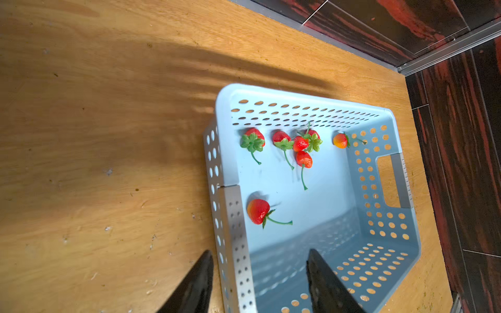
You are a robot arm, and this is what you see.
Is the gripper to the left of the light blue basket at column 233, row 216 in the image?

no

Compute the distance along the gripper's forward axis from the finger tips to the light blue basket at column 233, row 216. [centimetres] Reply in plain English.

The forward distance from the fingertips along the gripper's axis to the light blue basket at column 233, row 216 is 2 cm.

